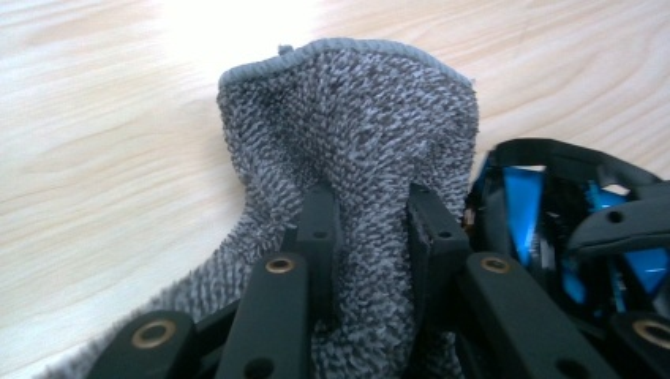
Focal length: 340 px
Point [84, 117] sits 128 mm from the camera.
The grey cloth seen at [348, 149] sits 82 mm from the camera.
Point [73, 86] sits 134 mm from the camera.
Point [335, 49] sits 84 mm from the camera.
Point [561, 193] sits 109 mm from the camera.
